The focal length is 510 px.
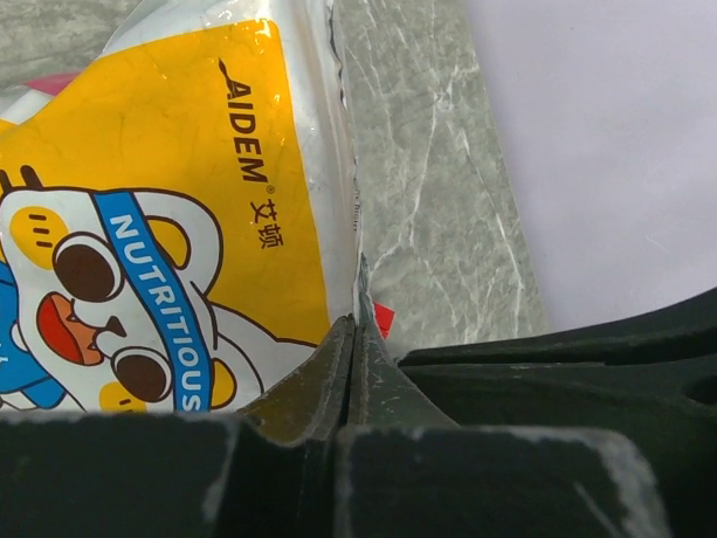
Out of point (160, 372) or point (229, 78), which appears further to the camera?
point (160, 372)

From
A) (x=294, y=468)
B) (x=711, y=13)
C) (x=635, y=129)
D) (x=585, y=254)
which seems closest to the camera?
(x=294, y=468)

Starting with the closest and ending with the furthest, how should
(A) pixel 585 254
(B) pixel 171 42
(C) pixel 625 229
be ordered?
(B) pixel 171 42 → (C) pixel 625 229 → (A) pixel 585 254

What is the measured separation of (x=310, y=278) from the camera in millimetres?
166

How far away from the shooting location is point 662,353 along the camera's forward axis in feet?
0.394

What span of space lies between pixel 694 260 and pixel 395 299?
0.326 meters

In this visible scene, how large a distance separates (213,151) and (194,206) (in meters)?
0.019

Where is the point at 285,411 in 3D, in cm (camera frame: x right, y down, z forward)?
(-1.2, 2.3, 8.1)

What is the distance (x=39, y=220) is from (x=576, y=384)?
0.580ft

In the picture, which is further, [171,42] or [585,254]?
[585,254]

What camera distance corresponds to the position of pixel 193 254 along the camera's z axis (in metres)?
0.171

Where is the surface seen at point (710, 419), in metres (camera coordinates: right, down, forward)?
(0.075, 0.032, 0.103)

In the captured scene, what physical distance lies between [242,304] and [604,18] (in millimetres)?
524

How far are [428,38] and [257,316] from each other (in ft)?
1.600

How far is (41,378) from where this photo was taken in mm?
210

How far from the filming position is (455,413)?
0.438 ft

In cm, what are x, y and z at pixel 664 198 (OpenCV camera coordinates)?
(33.0, -7.6, 52.7)

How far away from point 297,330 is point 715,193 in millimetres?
503

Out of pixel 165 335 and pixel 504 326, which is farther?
pixel 504 326

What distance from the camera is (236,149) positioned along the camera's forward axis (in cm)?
15.6

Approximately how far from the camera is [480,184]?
0.597 m

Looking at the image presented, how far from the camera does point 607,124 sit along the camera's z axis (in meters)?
0.545

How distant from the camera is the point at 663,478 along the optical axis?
4.46 inches
